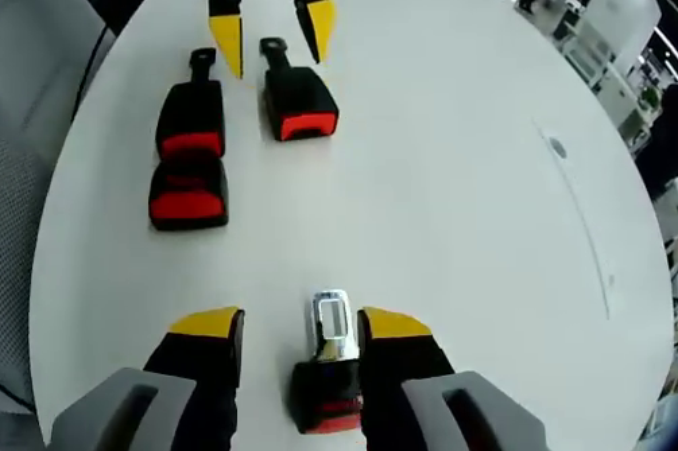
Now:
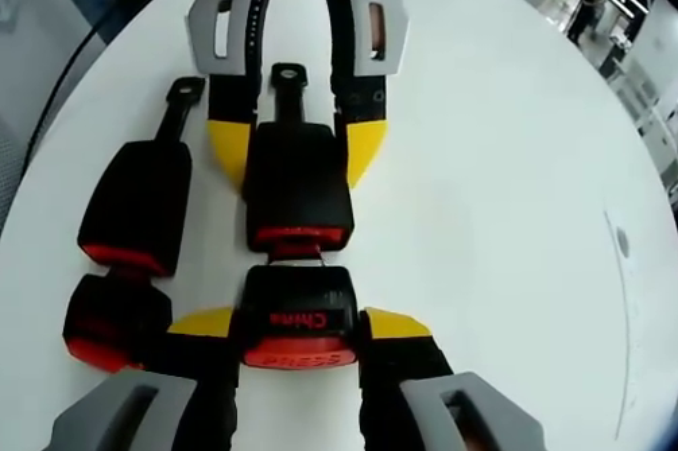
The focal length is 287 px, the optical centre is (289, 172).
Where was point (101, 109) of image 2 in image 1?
[133, 76]
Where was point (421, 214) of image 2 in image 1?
[378, 117]
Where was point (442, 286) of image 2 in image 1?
[401, 157]
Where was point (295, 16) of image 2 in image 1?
[269, 3]
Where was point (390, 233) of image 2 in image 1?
[359, 127]
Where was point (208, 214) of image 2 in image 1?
[238, 125]
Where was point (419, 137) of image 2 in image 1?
[371, 75]
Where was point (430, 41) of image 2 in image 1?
[375, 13]
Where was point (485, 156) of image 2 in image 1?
[422, 85]
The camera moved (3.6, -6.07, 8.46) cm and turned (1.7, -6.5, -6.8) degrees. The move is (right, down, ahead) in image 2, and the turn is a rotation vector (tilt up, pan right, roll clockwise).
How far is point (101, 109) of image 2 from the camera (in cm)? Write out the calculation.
Match in image 1: (133, 76)
Lens distortion: too large to triangulate
Estimated depth ~ 20.6 cm
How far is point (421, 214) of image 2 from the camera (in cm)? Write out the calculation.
Match in image 1: (378, 117)
Lens distortion: too large to triangulate
Estimated depth ~ 16.8 cm
